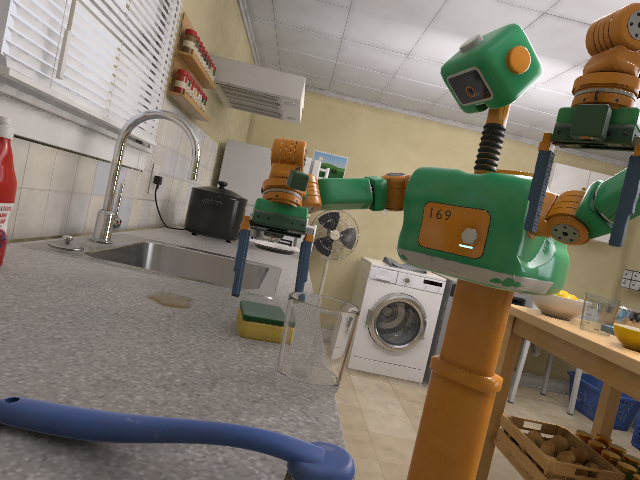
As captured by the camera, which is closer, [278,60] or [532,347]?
[278,60]

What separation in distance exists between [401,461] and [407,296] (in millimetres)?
1420

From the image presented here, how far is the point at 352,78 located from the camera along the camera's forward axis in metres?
3.533

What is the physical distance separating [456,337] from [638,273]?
11.887 feet

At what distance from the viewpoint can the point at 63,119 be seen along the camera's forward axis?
1.033m

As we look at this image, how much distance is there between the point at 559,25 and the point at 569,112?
1958 mm

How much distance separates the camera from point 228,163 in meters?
2.867

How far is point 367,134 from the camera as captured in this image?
13.351ft

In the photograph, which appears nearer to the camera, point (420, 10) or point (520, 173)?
point (520, 173)

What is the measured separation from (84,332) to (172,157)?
1.549 m

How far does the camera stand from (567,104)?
3.081 m

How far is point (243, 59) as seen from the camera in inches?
121.77

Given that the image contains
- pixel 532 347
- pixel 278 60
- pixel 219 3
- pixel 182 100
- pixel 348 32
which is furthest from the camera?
pixel 532 347

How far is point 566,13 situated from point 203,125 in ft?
5.762

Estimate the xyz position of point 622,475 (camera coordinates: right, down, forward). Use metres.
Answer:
(1.127, 0.877, 1.728)

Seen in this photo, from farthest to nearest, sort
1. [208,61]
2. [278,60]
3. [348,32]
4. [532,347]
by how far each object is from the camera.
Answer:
[532,347], [278,60], [348,32], [208,61]

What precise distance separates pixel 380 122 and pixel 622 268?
259.1 cm

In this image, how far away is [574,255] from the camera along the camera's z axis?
13.857 ft

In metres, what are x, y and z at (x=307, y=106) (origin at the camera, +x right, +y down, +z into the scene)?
(-0.109, -1.160, 4.030)

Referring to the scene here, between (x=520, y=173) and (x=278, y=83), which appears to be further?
(x=278, y=83)

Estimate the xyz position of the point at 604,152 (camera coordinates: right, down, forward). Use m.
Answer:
(2.468, -0.759, 4.024)

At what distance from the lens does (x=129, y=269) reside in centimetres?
91.6

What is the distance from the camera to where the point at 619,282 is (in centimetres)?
424.7
